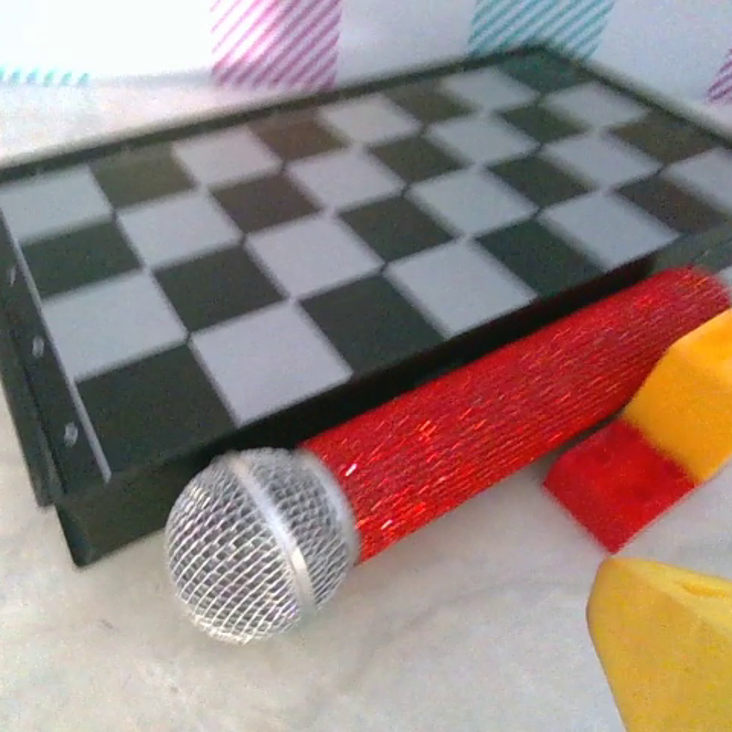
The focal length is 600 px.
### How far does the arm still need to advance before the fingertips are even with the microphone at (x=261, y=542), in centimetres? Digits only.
4.4

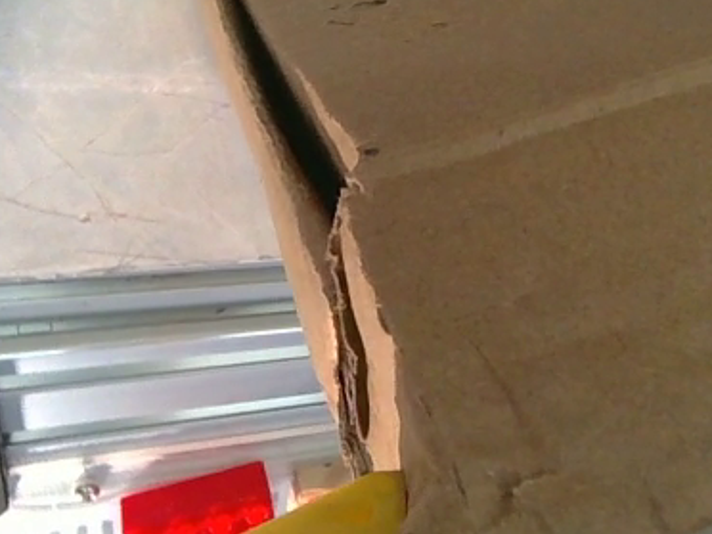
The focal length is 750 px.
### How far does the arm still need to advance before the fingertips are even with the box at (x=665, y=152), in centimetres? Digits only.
4.4

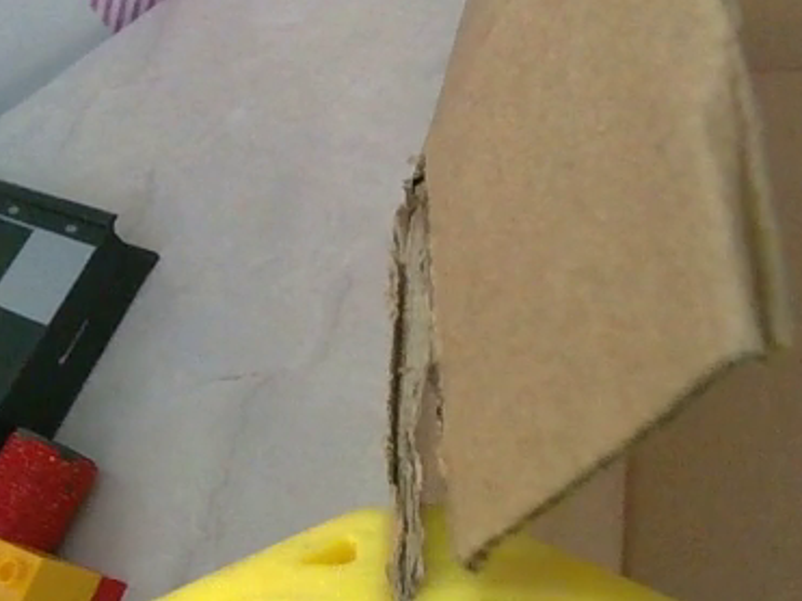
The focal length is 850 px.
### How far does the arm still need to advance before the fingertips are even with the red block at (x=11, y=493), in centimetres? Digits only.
19.1

